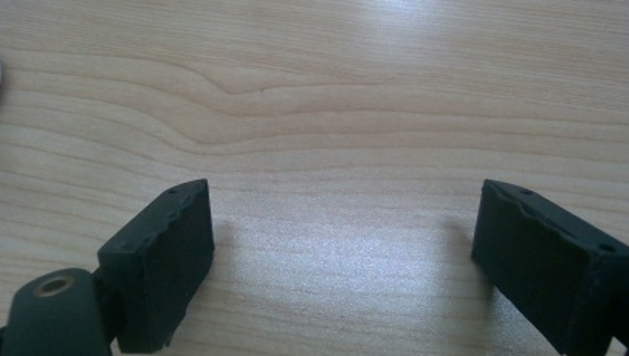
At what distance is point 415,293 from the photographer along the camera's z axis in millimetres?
100

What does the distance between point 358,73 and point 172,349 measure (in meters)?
0.118

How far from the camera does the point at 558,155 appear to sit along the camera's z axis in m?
0.125

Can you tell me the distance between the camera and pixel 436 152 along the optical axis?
4.88 inches

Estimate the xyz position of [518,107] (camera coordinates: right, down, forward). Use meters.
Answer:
(0.082, -0.028, 0.135)

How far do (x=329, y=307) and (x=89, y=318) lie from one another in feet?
0.205

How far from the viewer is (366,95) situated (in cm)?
13.6

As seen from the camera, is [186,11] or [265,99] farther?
[186,11]

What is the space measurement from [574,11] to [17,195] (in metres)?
0.247

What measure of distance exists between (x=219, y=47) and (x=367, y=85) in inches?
2.64

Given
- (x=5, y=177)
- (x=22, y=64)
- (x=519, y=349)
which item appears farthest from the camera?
(x=22, y=64)

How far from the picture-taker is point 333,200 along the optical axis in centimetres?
11.4

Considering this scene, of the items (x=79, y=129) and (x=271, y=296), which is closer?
(x=271, y=296)

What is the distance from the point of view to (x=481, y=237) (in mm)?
89

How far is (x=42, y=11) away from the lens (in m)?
0.159

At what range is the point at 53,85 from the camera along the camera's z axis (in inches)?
5.35

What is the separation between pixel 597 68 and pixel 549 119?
0.041 metres

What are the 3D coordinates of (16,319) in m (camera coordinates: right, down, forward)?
(-0.046, 0.022, 0.051)

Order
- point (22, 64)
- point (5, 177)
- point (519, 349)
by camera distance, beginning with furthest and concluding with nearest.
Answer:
1. point (22, 64)
2. point (5, 177)
3. point (519, 349)

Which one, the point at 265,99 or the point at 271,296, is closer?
the point at 271,296

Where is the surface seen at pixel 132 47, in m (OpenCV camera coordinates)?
(-0.080, -0.058, 0.147)

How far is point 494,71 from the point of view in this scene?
14.4 centimetres

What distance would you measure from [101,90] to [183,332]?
0.332 ft
